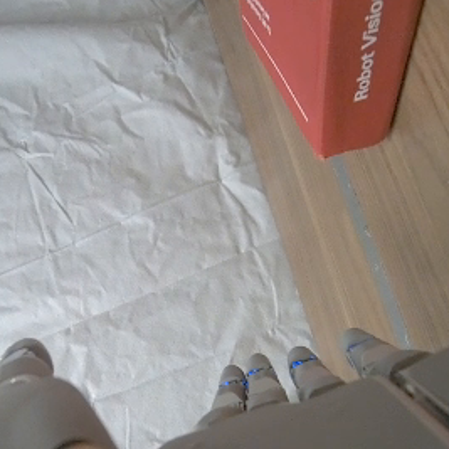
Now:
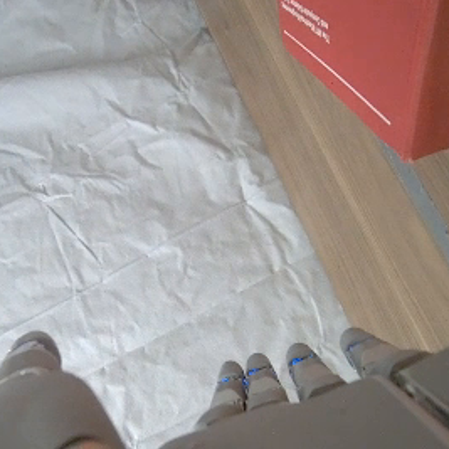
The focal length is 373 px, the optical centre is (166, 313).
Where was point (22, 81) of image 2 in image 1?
[12, 31]
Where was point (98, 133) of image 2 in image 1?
[83, 95]
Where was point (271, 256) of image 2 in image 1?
[239, 237]
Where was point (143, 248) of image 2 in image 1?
[117, 215]
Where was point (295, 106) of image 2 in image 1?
[265, 91]
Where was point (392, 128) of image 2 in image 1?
[309, 126]
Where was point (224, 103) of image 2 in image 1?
[210, 78]
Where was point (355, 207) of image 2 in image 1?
[306, 197]
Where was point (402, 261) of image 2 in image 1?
[338, 252]
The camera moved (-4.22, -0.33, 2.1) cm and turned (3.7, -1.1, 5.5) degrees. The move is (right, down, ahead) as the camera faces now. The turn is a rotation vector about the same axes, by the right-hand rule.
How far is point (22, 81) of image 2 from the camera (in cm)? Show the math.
Match in image 1: (12, 31)
Lens distortion: small, but non-square pixels can throw off triangulation
Depth by eye ≈ 70.5 cm
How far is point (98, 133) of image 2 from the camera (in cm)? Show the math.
Match in image 1: (83, 95)
Lens distortion: small, but non-square pixels can throw off triangulation
Depth by eye ≈ 64.3 cm
